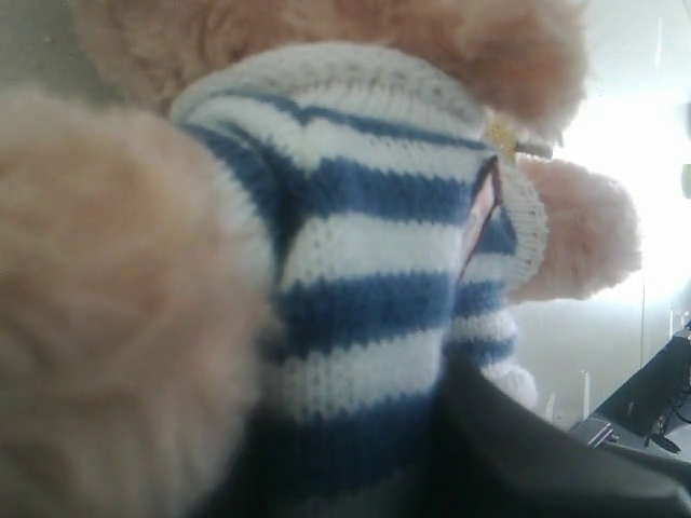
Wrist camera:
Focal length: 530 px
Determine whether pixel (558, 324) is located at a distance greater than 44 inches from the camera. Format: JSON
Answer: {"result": false}
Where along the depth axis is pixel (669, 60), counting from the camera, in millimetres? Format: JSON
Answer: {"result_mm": 1001}
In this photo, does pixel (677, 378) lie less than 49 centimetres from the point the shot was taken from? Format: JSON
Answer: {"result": false}
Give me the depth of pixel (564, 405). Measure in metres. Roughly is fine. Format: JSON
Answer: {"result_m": 0.55}
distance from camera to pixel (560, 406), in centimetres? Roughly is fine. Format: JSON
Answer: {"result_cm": 54}
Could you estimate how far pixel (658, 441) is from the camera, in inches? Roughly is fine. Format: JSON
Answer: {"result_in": 48}
